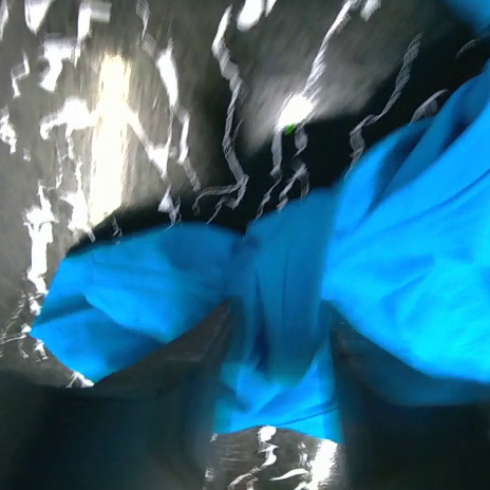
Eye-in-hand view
How much reach is still needed along the approach axis to get level with the blue cloth at (465, 248)? Tell me briefly.
3.5 cm in the pointing direction.
Say whether the arm needs to shift left or right to align with the blue cloth at (465, 248). Tell me briefly.
right
